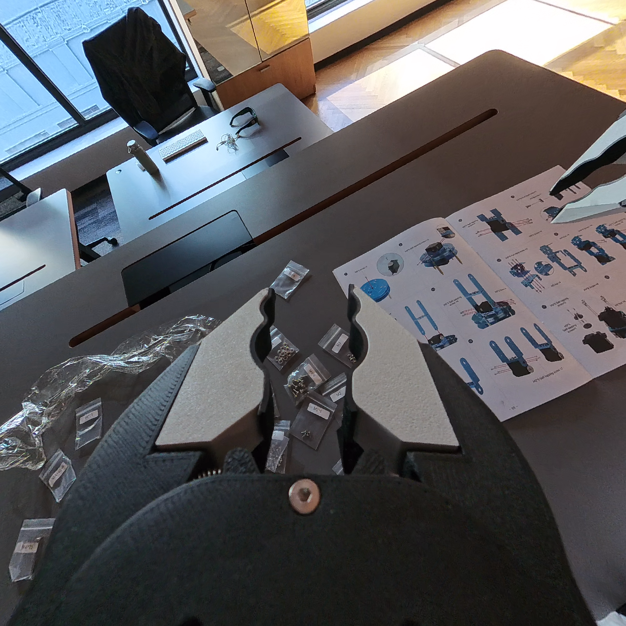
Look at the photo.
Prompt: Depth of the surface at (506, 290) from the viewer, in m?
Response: ~0.362 metres.

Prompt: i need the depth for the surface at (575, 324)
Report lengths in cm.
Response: ~33.2 centimetres.

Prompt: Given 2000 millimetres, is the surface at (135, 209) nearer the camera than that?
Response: Yes.

